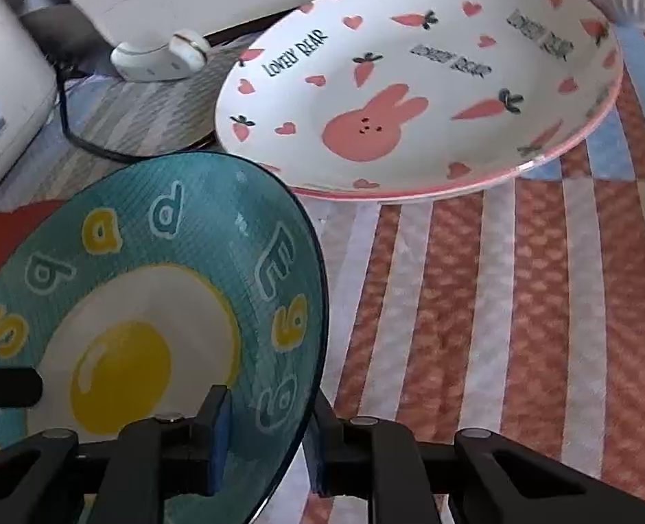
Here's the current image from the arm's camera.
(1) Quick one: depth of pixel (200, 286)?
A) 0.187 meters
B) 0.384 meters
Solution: A
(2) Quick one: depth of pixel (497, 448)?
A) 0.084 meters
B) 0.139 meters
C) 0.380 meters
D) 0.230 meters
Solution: A
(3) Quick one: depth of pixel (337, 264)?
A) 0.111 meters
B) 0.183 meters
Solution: B
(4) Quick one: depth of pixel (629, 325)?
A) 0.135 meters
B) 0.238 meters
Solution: A
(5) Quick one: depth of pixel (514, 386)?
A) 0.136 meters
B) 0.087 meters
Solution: A
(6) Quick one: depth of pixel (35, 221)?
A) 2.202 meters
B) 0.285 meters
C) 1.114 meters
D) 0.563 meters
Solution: B
